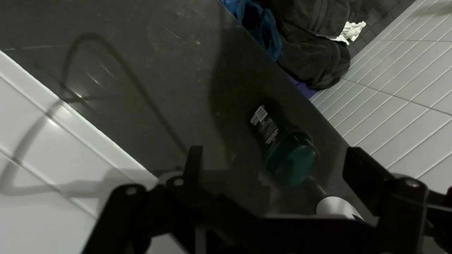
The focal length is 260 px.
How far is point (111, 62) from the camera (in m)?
0.30
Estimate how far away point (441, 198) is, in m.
0.11
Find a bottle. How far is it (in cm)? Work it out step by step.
Pixel: (289, 152)
Edges: (263, 159), (297, 126)
Size in pixels = sqrt((297 - 263)^2 + (159 - 126)^2) = 47 px
True size: about 3.9 cm
Distance from the camera = focal length * true size / size in pixels = 260 * 3.9 / 47 = 21.6 cm
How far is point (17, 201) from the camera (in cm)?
20.4
